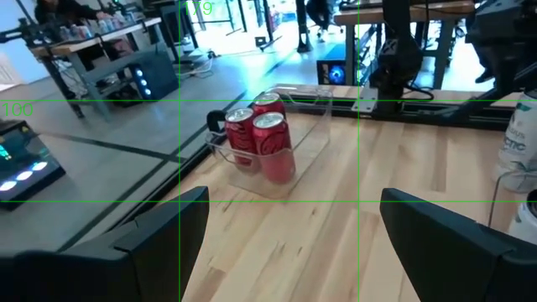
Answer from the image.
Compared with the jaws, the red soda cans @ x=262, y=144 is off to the left.
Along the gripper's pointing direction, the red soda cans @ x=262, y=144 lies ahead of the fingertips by 36 cm.
